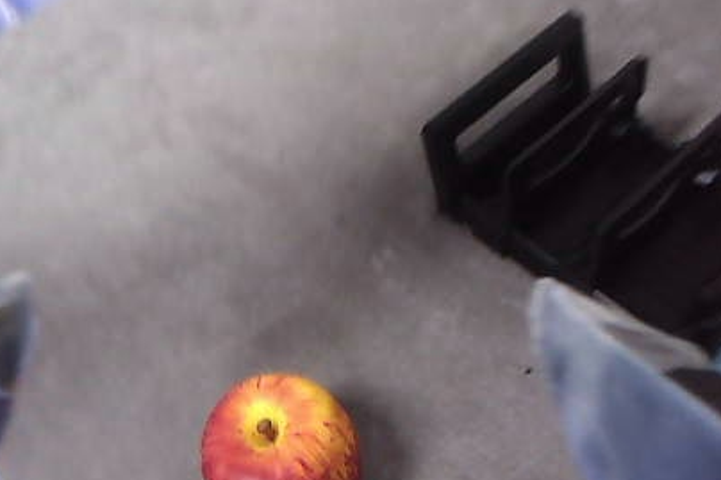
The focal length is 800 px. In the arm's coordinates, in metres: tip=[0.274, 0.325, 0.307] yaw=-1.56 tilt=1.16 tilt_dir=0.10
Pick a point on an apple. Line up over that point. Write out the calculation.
Apple: pixel (279, 446)
Spot straight below the gripper: below the image
Gap right in the image ≈ -0.050 m
Gap up in the image ≈ 0.080 m
Image right, in the arm's axes = (cos(yaw), sin(yaw)) = (cos(-1.56), sin(-1.56)) = (0.011, -1.000)
Image up, in the arm's axes = (-sin(yaw), cos(yaw)) = (1.000, 0.011)
Move = gap right × image right + gap up × image up = -0.050 × (0.011, -1.000) + 0.080 × (1.000, 0.011) = (0.079, 0.051) m
Goal = tip + move = (0.274, 0.325) + (0.079, 0.051) = (0.353, 0.376) m
Distance to move = √(0.079² + 0.051²) = 0.094 m
Lined up to begin with (within 0.02 m)? 0.094 ≥ 0.02, so no
